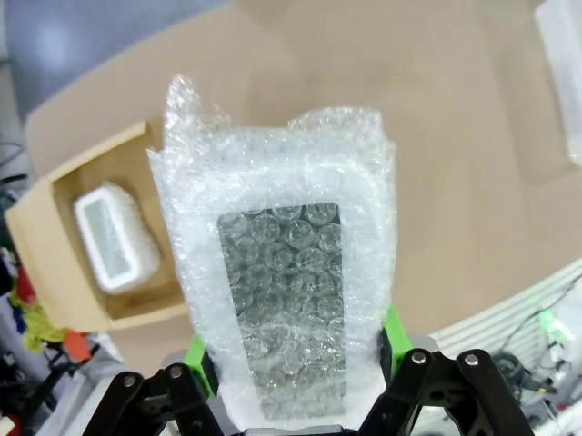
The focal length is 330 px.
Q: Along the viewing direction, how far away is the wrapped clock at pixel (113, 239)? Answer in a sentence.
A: The depth of the wrapped clock at pixel (113, 239) is 40.6 centimeters.
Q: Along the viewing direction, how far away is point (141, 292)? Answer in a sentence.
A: The depth of point (141, 292) is 48.6 centimeters.
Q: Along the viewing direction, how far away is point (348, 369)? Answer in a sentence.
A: The depth of point (348, 369) is 12.9 centimeters.
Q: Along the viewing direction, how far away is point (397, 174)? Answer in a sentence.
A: The depth of point (397, 174) is 45.5 centimeters.
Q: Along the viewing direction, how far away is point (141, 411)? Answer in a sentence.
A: The depth of point (141, 411) is 9.2 centimeters.
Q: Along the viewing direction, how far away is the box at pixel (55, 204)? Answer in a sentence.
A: The depth of the box at pixel (55, 204) is 37.0 centimeters.
